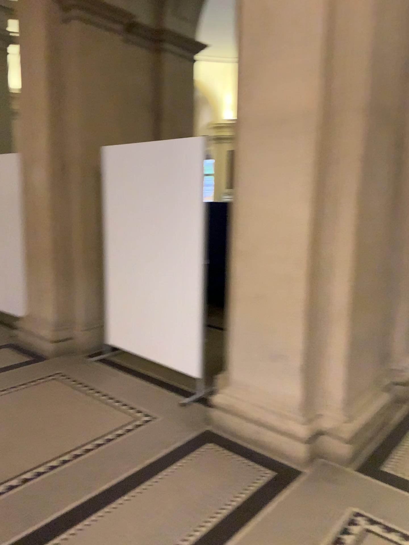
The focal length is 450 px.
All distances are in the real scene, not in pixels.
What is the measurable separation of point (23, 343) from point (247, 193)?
2795 mm

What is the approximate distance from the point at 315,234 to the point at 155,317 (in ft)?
5.50

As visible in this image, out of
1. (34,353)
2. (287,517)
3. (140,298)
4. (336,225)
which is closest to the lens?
(287,517)

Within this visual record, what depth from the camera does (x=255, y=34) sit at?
8.47ft

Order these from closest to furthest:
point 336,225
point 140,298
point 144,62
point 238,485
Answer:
point 238,485, point 336,225, point 140,298, point 144,62

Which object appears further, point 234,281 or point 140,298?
point 140,298

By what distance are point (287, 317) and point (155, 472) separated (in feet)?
3.73

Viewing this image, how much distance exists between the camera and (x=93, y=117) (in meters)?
4.18

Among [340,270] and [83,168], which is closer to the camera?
[340,270]

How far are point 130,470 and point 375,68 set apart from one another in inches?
100

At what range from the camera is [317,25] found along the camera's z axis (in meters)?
2.36

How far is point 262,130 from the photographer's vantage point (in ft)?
8.59

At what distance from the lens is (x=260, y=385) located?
280 cm

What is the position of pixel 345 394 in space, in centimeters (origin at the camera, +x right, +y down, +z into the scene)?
(82, 73, 267)

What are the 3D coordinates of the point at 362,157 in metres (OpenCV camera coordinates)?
(0.85, -0.62, 2.47)

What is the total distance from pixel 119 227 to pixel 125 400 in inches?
57.6

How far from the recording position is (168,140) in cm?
345

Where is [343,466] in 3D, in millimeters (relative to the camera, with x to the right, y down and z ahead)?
(785, 1115, 2582)

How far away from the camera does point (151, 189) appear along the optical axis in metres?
3.61

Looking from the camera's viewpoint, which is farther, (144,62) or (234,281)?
(144,62)

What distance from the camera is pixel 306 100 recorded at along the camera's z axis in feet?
7.95

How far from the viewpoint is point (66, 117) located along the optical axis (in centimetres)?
409

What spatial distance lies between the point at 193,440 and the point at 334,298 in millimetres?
1241
